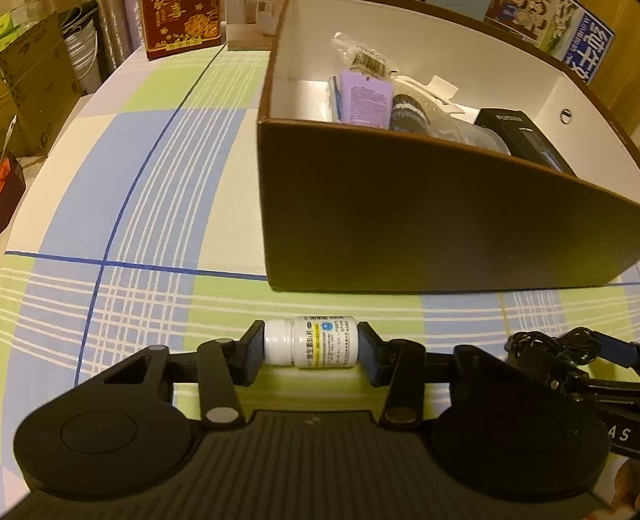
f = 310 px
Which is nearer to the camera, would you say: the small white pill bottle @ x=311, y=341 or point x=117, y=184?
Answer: The small white pill bottle @ x=311, y=341 is nearer.
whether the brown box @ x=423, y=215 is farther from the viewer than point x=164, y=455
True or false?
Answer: true
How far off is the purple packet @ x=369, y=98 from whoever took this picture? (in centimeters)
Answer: It's roughly 20.3 centimeters from the lens.
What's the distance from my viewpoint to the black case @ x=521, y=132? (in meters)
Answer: The depth is 0.230 meters.
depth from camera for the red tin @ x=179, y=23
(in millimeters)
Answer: I'd estimate 269 millimeters.
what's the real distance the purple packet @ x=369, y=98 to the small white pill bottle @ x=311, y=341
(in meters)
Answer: It's about 0.175 meters.
